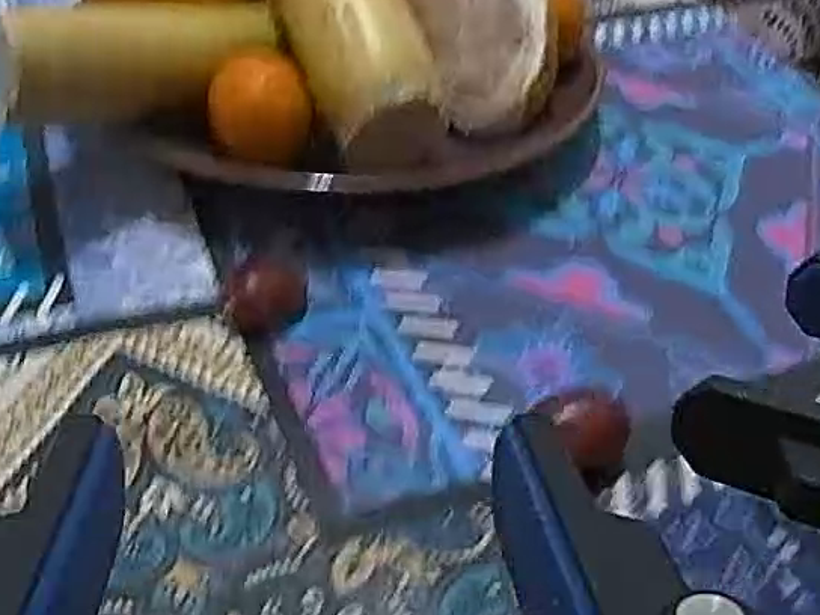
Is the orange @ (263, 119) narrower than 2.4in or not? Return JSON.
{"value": true}

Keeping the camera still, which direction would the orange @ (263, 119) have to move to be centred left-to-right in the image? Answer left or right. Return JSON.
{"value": "right"}

